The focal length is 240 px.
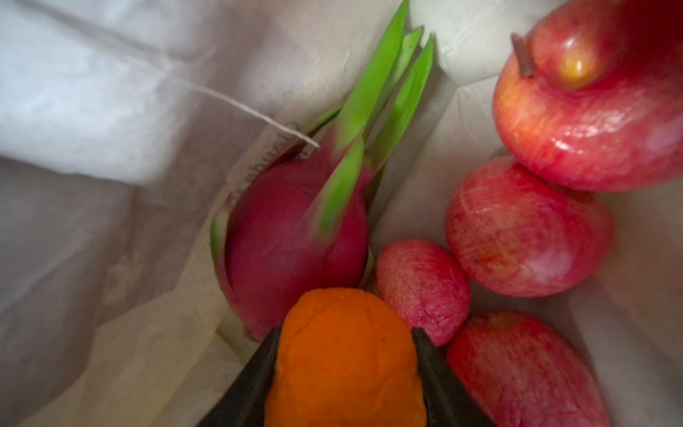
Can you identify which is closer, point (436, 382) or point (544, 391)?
point (436, 382)

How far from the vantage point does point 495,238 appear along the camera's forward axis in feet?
0.325

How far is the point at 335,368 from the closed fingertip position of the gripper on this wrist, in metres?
0.031

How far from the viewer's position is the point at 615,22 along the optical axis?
65 mm

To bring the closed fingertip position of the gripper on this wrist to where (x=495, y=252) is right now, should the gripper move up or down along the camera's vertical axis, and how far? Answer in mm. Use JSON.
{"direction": "up", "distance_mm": 32}

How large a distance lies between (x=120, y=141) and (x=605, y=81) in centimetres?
13.5

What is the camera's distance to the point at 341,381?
0.063 meters

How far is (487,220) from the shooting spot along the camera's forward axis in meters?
0.100

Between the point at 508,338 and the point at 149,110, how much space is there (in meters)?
0.150

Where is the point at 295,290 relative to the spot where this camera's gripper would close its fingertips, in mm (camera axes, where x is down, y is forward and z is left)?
(-14, 16, 21)

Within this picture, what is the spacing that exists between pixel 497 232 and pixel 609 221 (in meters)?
0.043

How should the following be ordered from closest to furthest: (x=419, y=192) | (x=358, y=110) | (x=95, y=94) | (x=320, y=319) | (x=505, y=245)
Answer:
(x=95, y=94), (x=320, y=319), (x=505, y=245), (x=358, y=110), (x=419, y=192)

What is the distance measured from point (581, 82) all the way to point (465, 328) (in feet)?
0.337

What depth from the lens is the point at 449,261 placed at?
4.76 inches

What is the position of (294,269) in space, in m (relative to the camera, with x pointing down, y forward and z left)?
(0.027, 0.110, 0.023)

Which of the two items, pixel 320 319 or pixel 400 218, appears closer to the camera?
pixel 320 319

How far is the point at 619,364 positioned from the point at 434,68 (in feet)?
0.487

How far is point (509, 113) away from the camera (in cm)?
9.1

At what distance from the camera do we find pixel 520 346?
0.332 ft

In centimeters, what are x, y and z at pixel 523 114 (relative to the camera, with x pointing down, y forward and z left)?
(-3.1, 8.7, -6.5)

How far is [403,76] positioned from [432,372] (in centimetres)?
13.0

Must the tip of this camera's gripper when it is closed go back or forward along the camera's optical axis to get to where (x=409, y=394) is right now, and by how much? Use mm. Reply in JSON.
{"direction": "back", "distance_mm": 29}

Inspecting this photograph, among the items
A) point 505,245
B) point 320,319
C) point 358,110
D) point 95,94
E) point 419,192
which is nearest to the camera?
point 95,94

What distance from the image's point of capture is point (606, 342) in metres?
0.097

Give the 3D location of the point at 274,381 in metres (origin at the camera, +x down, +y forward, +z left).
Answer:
(0.048, 0.070, 0.020)

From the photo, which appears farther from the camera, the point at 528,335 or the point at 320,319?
the point at 528,335

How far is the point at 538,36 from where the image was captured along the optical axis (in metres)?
0.080
